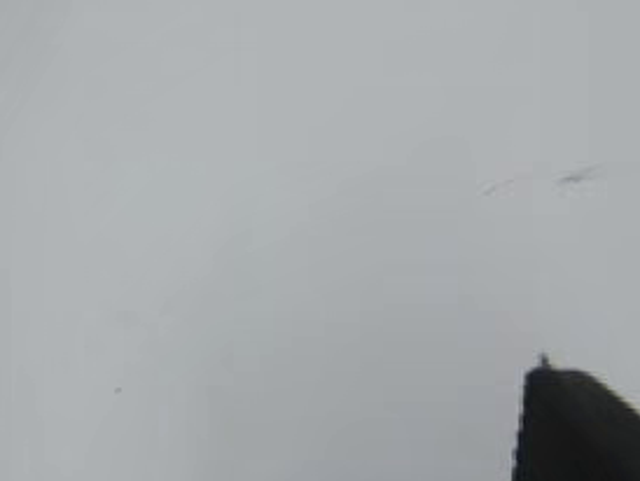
how far between the point at column 199, row 190 and the point at column 531, row 47
(in cm) Answer in JSON.
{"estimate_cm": 13.5}
how far between the point at column 531, row 145 and the point at column 40, row 339
(in cm) Answer in JSON.
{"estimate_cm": 17.9}
how far between the point at column 463, row 321 and the point at column 550, row 5
(in cm) Answer in JSON.
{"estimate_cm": 14.3}
Where along the depth axis is the point at column 463, row 321, counting from the camera? (in cm) Answer in JSON.
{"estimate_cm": 36.3}
